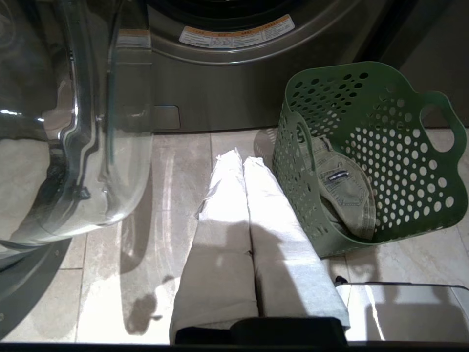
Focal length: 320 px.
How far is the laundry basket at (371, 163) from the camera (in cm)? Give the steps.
Real size ≈ 42.0 cm
Endpoints: (349, 64), (390, 241)
Apparent size = √((390 - 349)² + (241 - 64)²) = 182 px
Distance = focal length · real size / apparent size = 320 · 42.0 / 182 = 73.8 cm
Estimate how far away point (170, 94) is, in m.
0.781
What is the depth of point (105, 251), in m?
0.809
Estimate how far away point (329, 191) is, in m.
0.800
